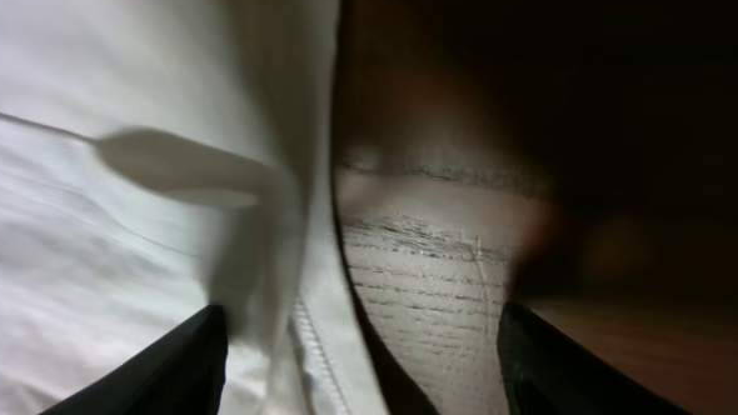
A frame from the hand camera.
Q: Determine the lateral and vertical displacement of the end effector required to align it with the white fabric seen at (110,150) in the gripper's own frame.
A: Left 5.2 cm and up 4.3 cm
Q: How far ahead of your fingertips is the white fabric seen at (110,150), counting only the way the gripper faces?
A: 0.8 cm
